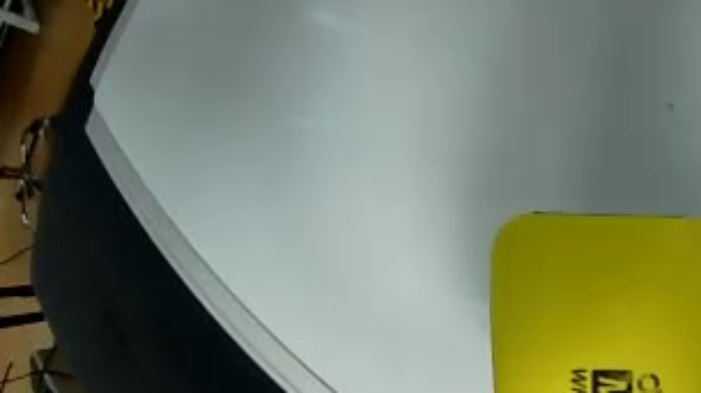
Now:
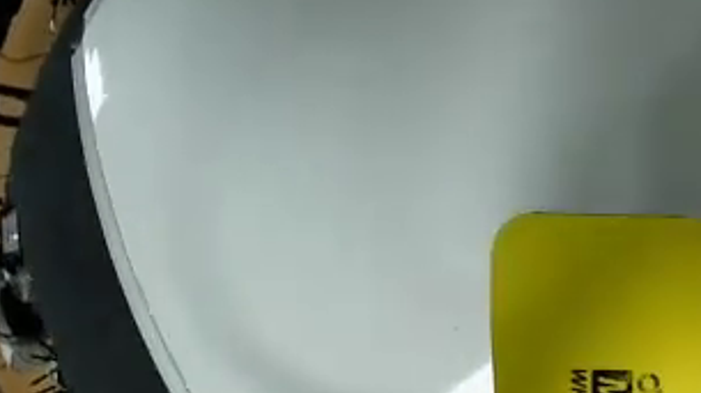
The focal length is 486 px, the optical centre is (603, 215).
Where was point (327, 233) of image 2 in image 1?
[479, 100]
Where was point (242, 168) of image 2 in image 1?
[353, 89]
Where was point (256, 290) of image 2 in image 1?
[403, 203]
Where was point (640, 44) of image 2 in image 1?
out of view
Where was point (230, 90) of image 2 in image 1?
[316, 30]
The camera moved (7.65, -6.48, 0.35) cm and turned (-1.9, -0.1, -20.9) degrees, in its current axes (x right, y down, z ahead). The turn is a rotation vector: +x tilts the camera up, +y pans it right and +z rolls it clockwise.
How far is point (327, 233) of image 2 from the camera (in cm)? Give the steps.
Same point in image 1: (479, 100)
Lens distortion: too large to triangulate
Depth: about 15.8 cm
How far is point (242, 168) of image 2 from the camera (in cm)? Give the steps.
Same point in image 1: (353, 89)
Lens distortion: too large to triangulate
Depth: about 15.7 cm
